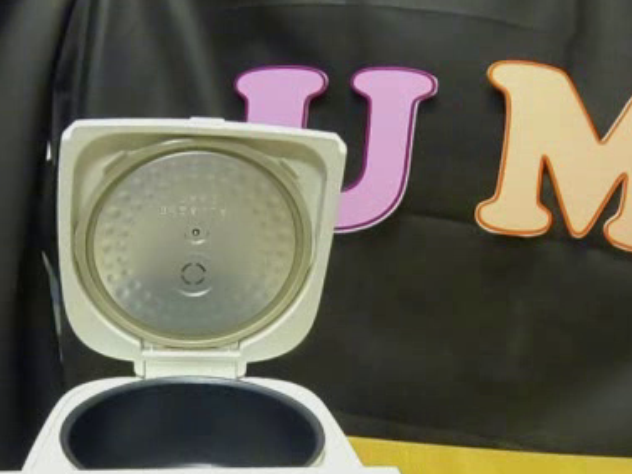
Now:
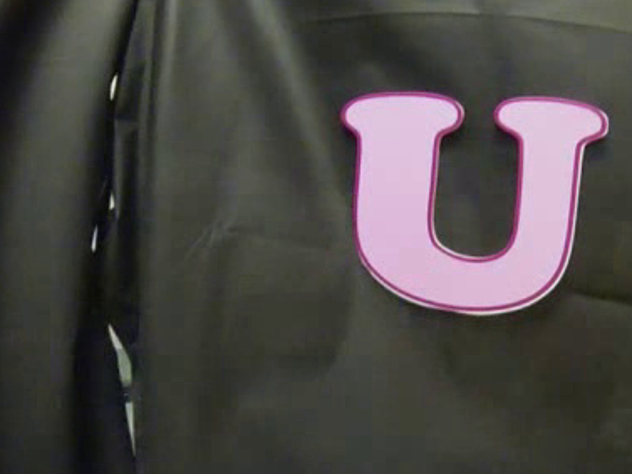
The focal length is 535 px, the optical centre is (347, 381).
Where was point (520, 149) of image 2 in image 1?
[369, 107]
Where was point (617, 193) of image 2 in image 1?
[450, 138]
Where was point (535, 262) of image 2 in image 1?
[378, 191]
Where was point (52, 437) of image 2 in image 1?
out of view
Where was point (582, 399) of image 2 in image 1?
[420, 298]
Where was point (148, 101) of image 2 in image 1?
[80, 76]
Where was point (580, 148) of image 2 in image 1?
[415, 104]
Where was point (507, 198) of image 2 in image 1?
[359, 145]
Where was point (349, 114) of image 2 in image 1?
[240, 83]
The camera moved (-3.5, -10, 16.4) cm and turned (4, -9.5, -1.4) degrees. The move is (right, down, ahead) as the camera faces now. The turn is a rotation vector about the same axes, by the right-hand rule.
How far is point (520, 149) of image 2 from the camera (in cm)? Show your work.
Same point in image 1: (369, 107)
Lens distortion: too large to triangulate
Depth by eye ≈ 49.5 cm
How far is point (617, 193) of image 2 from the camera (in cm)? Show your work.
Same point in image 1: (450, 138)
Lens distortion: too large to triangulate
Depth by eye ≈ 47.2 cm
